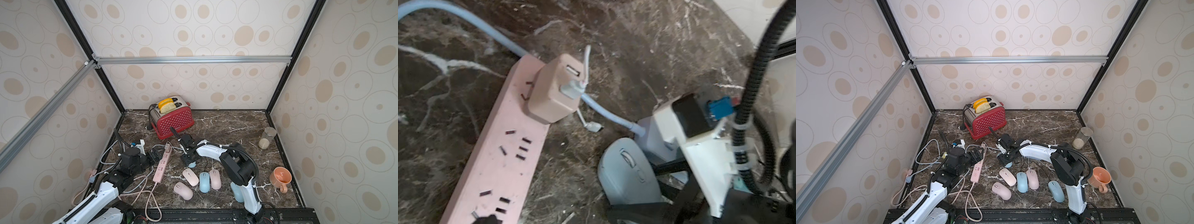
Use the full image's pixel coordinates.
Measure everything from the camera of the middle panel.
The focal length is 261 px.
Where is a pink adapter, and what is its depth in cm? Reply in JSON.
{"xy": [552, 88], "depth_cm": 18.5}
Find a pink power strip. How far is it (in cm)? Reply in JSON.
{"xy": [501, 161], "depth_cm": 19.0}
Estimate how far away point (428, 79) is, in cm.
19.6
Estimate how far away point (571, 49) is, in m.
0.297
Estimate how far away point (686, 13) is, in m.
0.521
